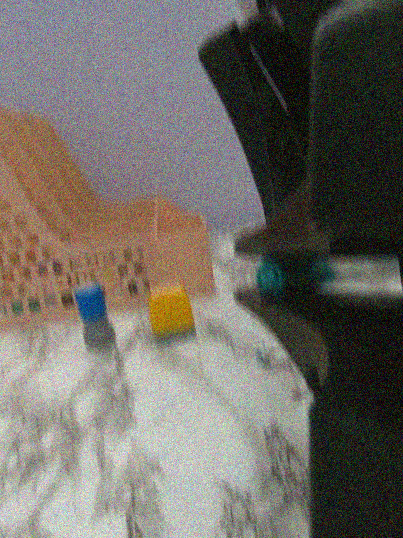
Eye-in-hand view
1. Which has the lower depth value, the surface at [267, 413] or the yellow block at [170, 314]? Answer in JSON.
{"result": "surface at [267, 413]"}
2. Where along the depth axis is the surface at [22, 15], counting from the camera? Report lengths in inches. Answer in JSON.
{"result_in": 24.9}
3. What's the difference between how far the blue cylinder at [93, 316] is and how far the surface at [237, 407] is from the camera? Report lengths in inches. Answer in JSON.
{"result_in": 3.9}
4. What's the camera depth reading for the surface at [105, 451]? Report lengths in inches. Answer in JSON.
{"result_in": 10.0}
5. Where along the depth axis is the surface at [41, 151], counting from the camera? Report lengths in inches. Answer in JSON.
{"result_in": 21.4}
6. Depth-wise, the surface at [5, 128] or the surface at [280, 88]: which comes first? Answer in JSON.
{"result": "surface at [280, 88]"}
